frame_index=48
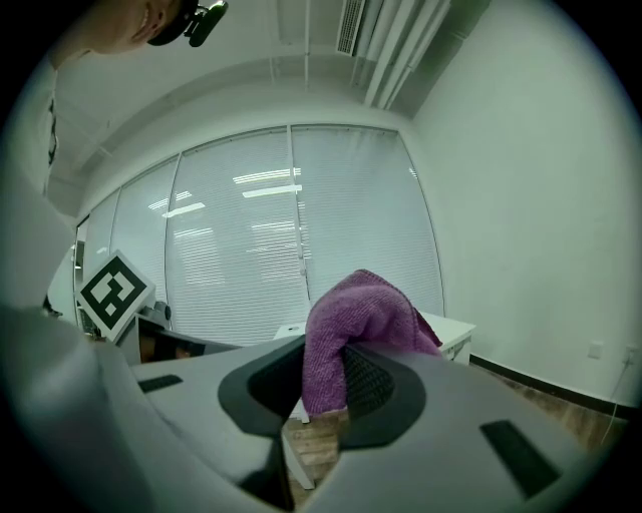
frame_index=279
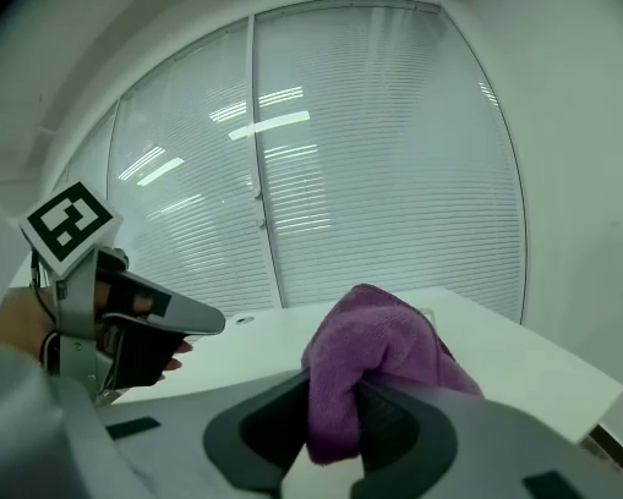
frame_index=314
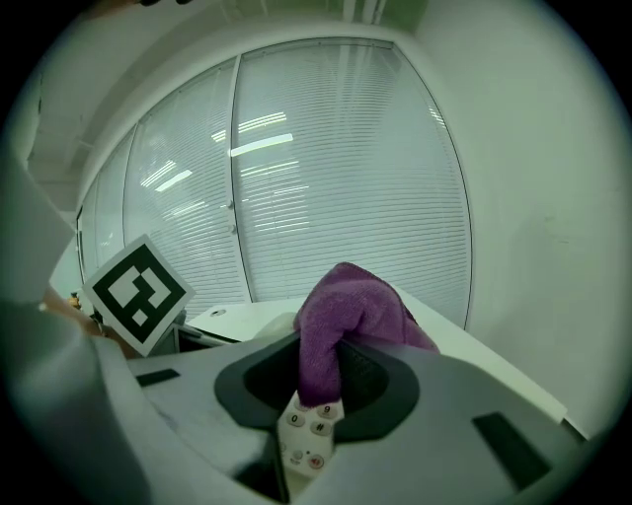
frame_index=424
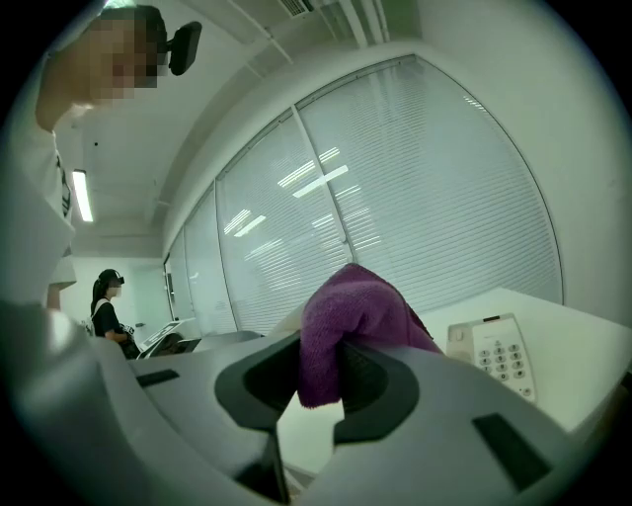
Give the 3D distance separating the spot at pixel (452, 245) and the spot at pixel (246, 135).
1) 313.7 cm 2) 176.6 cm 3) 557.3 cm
2
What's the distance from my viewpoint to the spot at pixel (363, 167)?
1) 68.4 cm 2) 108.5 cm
1
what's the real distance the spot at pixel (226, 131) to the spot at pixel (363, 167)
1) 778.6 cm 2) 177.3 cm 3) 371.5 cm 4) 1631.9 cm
2
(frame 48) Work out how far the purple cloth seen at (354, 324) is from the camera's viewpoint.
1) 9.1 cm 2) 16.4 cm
1
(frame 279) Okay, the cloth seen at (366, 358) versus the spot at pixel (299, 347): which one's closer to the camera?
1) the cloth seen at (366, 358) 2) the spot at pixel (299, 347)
1
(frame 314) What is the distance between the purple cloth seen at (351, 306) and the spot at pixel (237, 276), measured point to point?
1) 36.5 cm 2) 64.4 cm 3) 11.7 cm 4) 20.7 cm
2
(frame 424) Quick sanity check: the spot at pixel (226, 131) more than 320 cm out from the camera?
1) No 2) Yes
1
